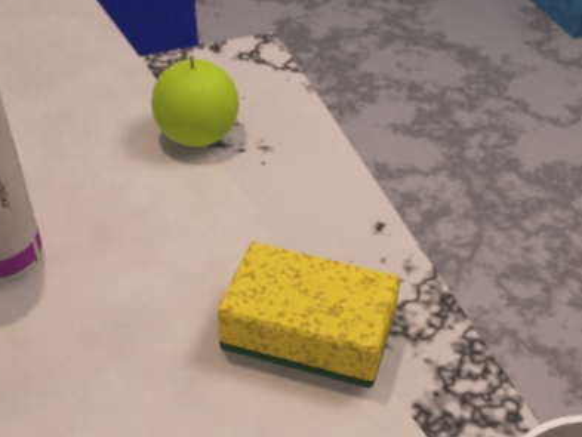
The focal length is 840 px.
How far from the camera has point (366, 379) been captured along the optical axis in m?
0.472

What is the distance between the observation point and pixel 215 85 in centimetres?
60.4

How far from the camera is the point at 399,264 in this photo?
1.810ft

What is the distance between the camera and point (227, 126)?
0.619 meters

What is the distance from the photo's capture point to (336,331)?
1.519 ft
